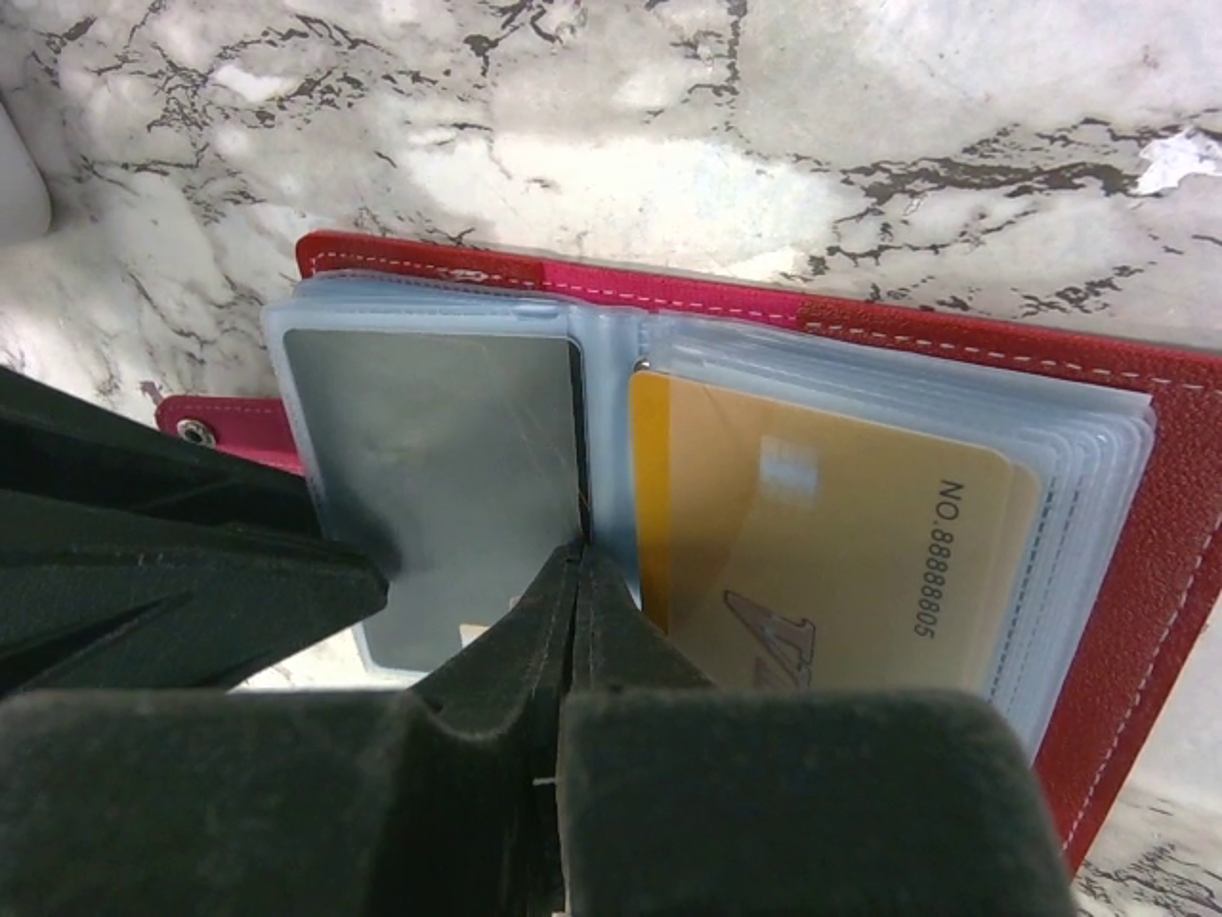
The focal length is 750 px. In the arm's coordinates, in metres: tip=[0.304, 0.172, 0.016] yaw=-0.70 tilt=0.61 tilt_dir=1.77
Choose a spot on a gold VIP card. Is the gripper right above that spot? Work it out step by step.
Gold VIP card: at (825, 549)
Spot straight below the gripper: (600, 549)
Offset right in the picture: about 0.048 m
Offset up in the picture: about 0.026 m
Picture right, in the arm's axes = (cos(yaw), sin(yaw)) = (cos(-0.70), sin(-0.70)) = (0.765, -0.644)
Picture up, in the arm's axes = (-sin(yaw), cos(yaw)) = (0.644, 0.765)
Move = offset right * picture right + offset up * picture up = 0.048 * (0.765, -0.644) + 0.026 * (0.644, 0.765) = (0.053, -0.011) m
Goal = tip + move = (0.304, 0.172) + (0.053, -0.011) = (0.357, 0.161) m
Distance to move = sqrt(0.053^2 + (-0.011)^2) = 0.054 m
Lined up (within 0.02 m)? 0.054 >= 0.02, so no
